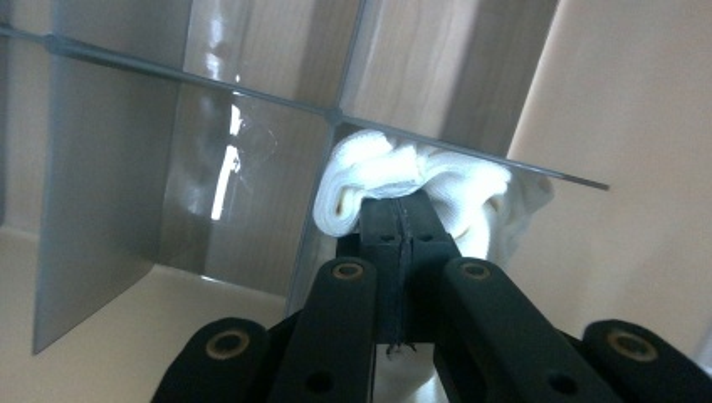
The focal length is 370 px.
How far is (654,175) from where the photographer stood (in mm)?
121

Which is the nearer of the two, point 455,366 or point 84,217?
point 455,366

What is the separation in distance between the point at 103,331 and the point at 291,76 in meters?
0.095

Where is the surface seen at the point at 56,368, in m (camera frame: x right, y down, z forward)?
(-0.073, 0.041, 0.088)

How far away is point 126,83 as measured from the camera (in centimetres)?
9.7

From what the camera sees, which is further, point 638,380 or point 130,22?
point 130,22

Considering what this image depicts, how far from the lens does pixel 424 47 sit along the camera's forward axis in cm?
11.6

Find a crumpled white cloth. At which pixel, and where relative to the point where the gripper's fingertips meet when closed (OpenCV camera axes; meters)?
(403, 182), offset (0.003, -0.013, -0.013)

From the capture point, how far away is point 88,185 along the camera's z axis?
94 mm

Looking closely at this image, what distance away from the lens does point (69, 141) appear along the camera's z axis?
0.084 m

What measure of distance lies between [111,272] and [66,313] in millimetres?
17

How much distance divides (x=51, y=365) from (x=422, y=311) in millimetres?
91

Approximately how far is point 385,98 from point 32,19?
4.75 inches

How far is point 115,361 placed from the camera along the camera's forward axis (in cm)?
9.5

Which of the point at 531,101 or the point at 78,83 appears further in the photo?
the point at 531,101

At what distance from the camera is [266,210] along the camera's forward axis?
0.131 metres

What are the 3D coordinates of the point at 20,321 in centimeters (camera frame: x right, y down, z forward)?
(-9.2, 3.3, 9.9)

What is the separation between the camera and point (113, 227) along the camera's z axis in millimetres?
108
